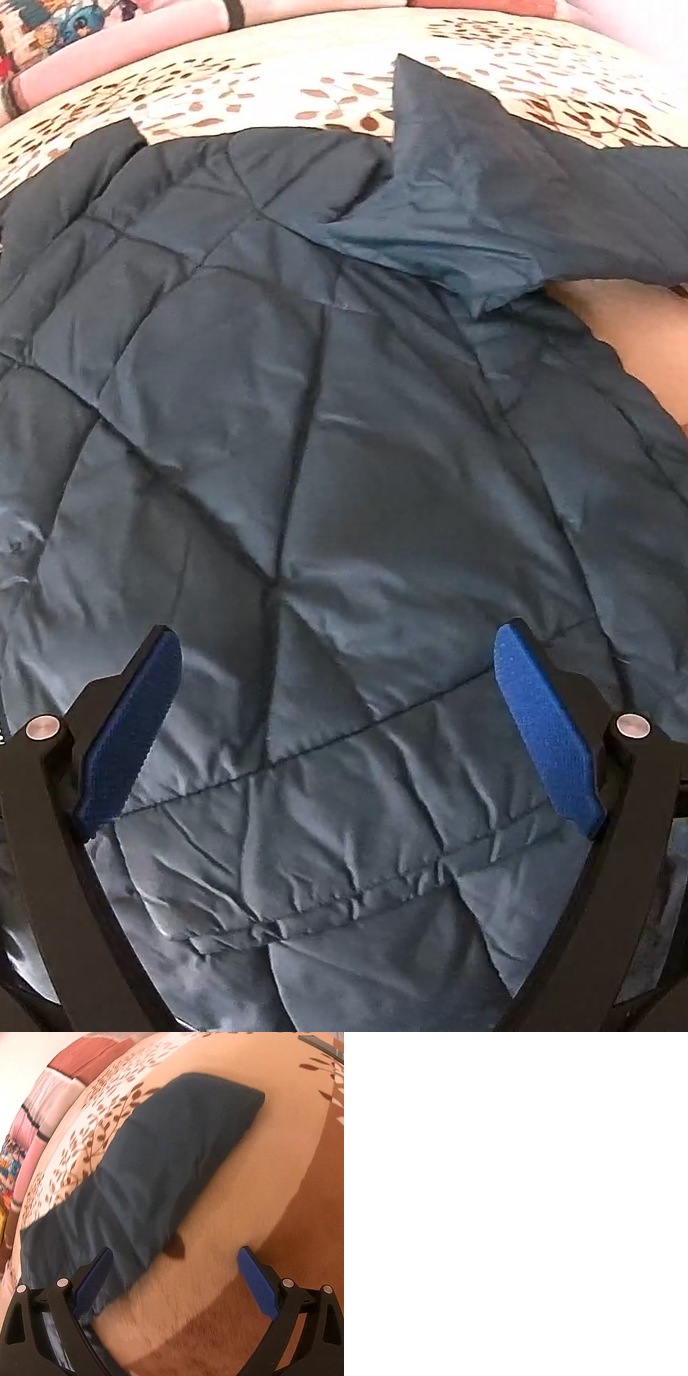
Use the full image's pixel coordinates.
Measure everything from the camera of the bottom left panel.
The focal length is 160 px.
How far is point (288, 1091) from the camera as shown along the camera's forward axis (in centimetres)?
11.6

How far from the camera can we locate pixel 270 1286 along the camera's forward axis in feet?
0.205

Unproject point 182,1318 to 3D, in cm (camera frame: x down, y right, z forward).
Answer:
(9.9, 0.9, 11.6)

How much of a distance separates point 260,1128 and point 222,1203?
8.2 cm

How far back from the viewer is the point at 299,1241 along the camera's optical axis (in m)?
0.090

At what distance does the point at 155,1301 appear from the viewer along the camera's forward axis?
132 millimetres

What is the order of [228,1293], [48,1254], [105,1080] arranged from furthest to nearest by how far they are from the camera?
[105,1080]
[48,1254]
[228,1293]

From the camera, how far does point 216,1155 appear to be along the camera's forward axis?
12.7cm

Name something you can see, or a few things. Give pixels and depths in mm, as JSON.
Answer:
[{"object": "bed", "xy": [294, 1204], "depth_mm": 99}]

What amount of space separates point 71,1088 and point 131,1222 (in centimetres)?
85.5

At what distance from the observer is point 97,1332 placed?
0.153m

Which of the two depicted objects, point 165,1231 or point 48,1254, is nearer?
point 165,1231

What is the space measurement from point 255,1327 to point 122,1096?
41.3 centimetres

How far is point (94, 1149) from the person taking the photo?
0.852ft

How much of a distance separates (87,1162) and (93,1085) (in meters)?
0.536

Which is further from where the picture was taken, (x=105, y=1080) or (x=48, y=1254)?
(x=105, y=1080)

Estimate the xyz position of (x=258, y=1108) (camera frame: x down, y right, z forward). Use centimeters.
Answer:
(-8.9, 8.1, 11.8)

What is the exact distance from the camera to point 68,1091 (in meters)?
0.550
